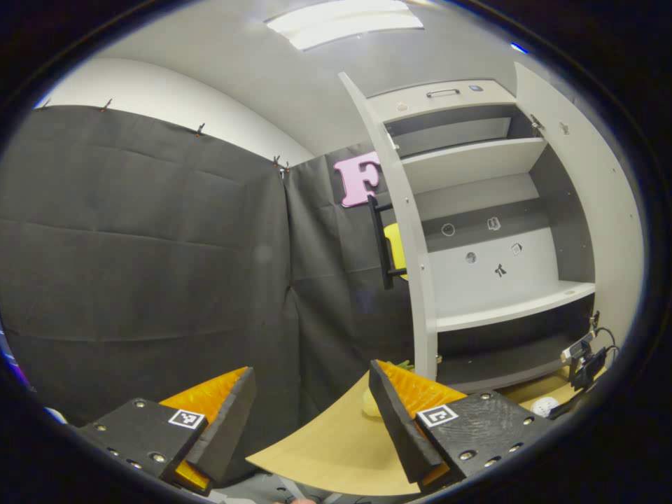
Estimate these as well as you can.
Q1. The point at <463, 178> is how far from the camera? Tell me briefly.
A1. It's roughly 65.2 cm from the lens.

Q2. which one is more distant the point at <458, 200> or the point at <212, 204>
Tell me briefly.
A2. The point at <212, 204> is farther.

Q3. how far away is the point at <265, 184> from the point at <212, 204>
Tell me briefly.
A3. About 49.4 cm, straight-line.

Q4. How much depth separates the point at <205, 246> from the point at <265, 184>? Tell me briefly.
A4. Around 50.0 cm, I think.

